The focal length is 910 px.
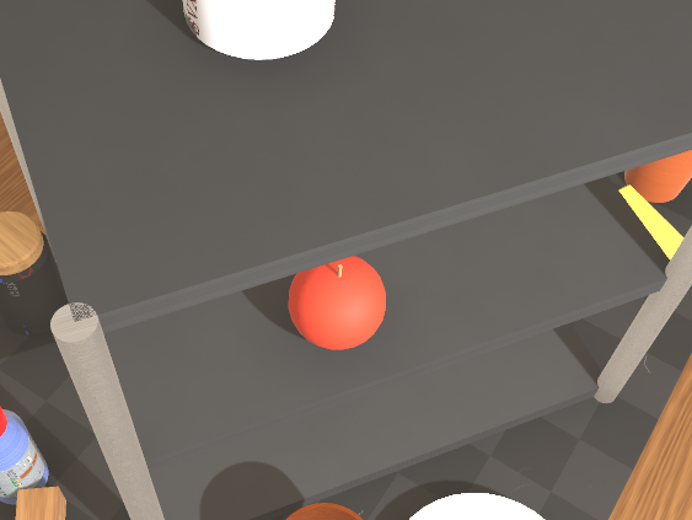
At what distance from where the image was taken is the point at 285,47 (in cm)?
49.6

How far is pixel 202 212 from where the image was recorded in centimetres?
44.3

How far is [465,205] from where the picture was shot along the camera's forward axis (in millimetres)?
459

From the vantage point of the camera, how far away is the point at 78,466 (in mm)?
727

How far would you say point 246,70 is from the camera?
0.501m

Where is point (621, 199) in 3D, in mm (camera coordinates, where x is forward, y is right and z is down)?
(682, 204, -44)

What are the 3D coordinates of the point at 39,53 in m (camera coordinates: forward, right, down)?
(0.501, -0.168, -0.113)

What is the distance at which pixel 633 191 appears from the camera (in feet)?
2.887

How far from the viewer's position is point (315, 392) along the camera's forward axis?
57.5 cm

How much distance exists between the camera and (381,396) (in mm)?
761

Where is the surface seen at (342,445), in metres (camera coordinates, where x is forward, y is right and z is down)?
(0.734, -0.003, 0.151)

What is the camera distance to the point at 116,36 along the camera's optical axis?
1.679ft
